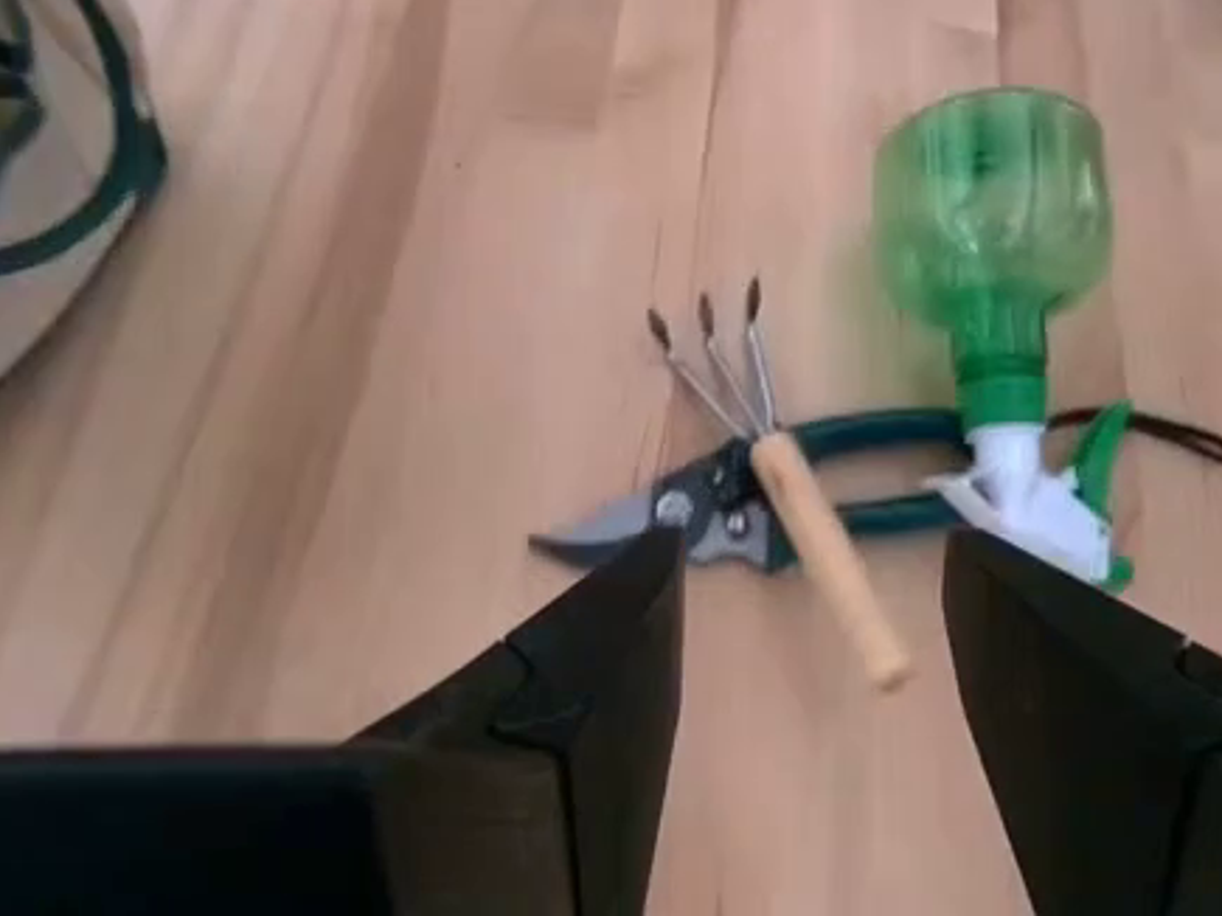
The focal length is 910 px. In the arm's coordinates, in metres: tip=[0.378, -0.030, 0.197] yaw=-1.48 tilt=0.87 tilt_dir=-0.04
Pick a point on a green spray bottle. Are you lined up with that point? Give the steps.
Green spray bottle: pixel (990, 214)
Where the gripper would land if it went straight down: (676, 791)
Offset right in the picture ≈ 0.097 m
Offset up in the picture ≈ 0.180 m
Picture right, in the arm's axes = (cos(yaw), sin(yaw)) = (cos(-1.48), sin(-1.48)) = (0.091, -0.996)
Picture up, in the arm's axes = (-sin(yaw), cos(yaw)) = (0.996, 0.091)
Move = offset right * picture right + offset up * picture up = 0.097 * (0.091, -0.996) + 0.180 * (0.996, 0.091) = (0.188, -0.080) m
Goal = tip + move = (0.378, -0.030) + (0.188, -0.080) = (0.566, -0.110) m
Length of the move = sqrt(0.188^2 + (-0.080)^2) = 0.204 m
Lined up (within 0.02 m)? 0.204 >= 0.02, so no
